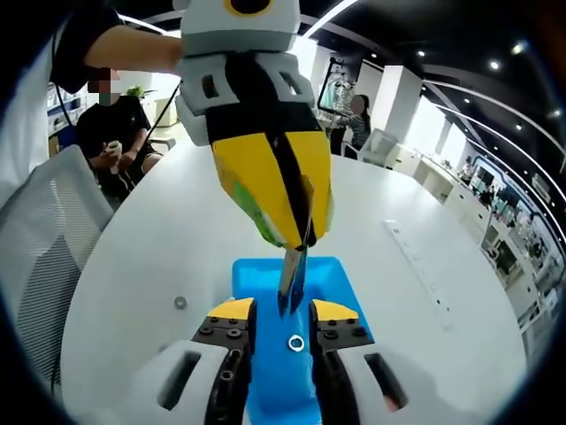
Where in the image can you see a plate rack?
No plate rack in view.
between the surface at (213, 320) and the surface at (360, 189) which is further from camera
The surface at (360, 189).
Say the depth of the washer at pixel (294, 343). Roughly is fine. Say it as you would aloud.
One hundred sixty-seven millimetres.
